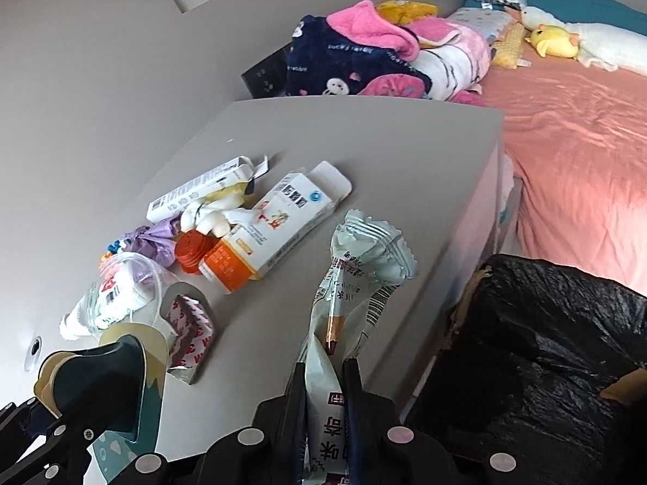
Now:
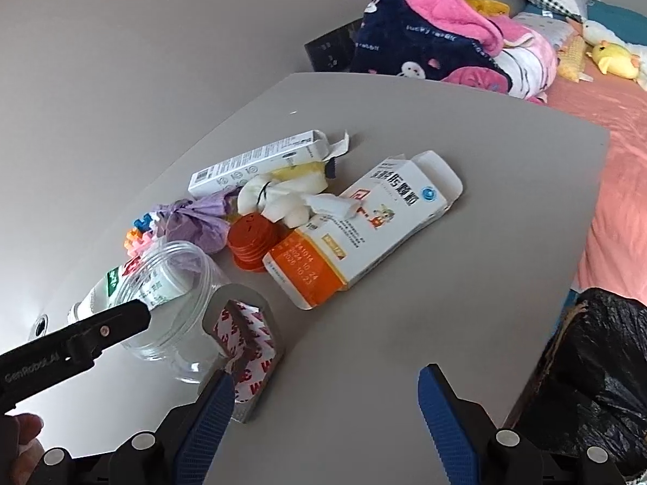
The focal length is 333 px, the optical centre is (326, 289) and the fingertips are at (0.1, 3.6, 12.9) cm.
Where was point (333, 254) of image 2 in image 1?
[244, 252]
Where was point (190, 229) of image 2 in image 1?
[149, 250]
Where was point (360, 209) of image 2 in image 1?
[261, 216]
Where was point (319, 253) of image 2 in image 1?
[234, 252]
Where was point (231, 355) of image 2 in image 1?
[180, 333]
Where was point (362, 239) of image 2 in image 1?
[265, 238]
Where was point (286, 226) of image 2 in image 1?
[215, 236]
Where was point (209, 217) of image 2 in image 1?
[161, 239]
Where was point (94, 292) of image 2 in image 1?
[79, 306]
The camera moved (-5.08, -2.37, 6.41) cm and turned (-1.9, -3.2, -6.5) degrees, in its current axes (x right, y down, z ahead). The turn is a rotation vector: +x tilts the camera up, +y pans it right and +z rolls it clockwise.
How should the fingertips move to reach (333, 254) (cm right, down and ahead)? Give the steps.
Same point in image 1: (244, 252)
Lens distortion: small
With the camera's turn undone = (244, 252) rotated by (1.9, 3.2, 6.5) degrees = (268, 233)
Disparity in x = 268 - 333 = -65 px
Pixels from centre = 268 - 326 = -58 px
Depth = (focal length * move right - pixels from centre * move ahead) / disparity = (333 * (-5.08) - (-58) * 6.41) / (-65) = (-1691.64 - (-371.78)) / (-65) = -1319.86 / (-65) = 20.3 cm
Right of the camera = (x - centre x) * depth / focal length = (333 - 326) * 20.3 / 333 = 0.4 cm
Down from the camera = (y - centre y) * depth / focal length = (254 - 289) * 20.3 / 333 = -2.1 cm
From the fingertips = (right, down, depth) - fingertips = (0.4, -2.1, 20.3) - (0.1, 3.6, 12.9) = (0.3, -5.7, 7.4) cm
Would closing now pinch that exact spot? no
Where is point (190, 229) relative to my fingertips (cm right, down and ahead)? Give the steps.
Same point in image 1: (149, 250)
Lens distortion: too large to triangulate
Depth ~ 26.5 cm
Right of the camera ~ -11.6 cm
Down from the camera ~ -5.1 cm
From the fingertips = (right, down, depth) - fingertips = (-11.6, -5.1, 26.5) - (0.1, 3.6, 12.9) = (-11.7, -8.7, 13.6) cm
Would closing now pinch that exact spot? no
